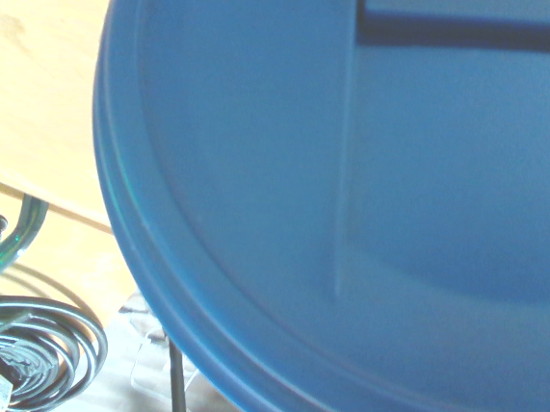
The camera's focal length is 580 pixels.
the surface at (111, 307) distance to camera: 65.2 cm
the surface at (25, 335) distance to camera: 60.3 cm
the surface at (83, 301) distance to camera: 63.5 cm
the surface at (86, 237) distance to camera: 57.9 cm
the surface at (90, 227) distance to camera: 57.2 cm
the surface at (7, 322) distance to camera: 57.0 cm
